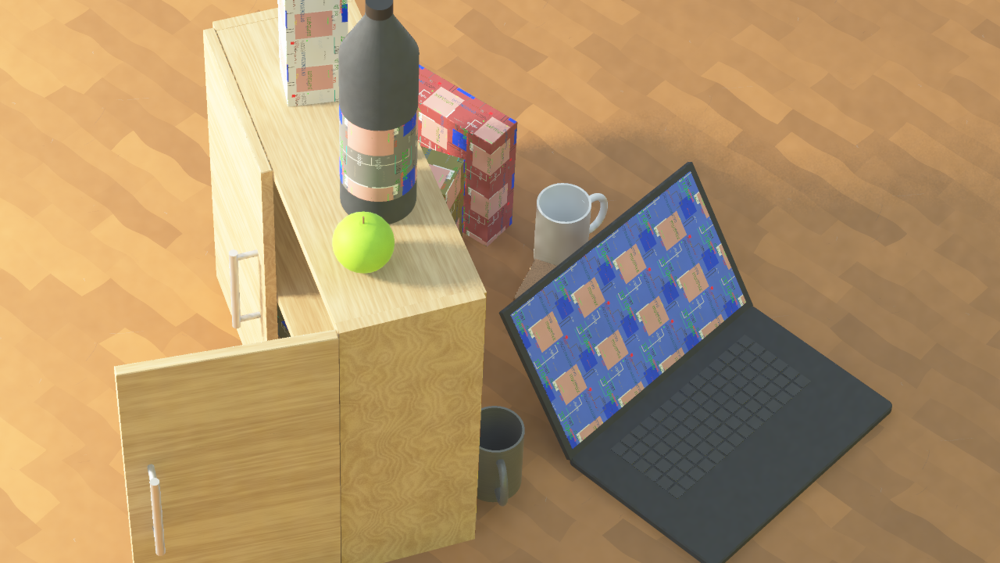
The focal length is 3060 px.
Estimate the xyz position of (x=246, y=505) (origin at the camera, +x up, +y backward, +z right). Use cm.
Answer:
(-26.0, -356.1, -29.5)

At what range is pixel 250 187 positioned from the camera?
362.1 cm

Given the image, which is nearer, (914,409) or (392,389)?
(392,389)

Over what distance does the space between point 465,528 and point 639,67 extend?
86.1 centimetres

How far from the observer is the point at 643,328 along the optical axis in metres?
3.893

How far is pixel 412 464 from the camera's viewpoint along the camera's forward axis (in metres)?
3.604

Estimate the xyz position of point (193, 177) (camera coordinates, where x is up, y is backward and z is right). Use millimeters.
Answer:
(141, -4142, -415)

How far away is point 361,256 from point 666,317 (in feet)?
2.110

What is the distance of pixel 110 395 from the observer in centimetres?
389.0

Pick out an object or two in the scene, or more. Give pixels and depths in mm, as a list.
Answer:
- bottle (378,115): 3350 mm
- laptop (682,377): 3926 mm

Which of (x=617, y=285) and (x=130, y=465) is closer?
(x=130, y=465)

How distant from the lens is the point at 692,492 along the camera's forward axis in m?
3.805

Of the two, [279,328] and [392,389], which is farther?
[279,328]

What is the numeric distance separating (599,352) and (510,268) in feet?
0.835

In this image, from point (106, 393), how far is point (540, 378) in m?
0.559

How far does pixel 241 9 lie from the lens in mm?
4357

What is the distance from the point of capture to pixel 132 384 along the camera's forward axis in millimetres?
3347

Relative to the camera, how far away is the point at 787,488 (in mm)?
3814
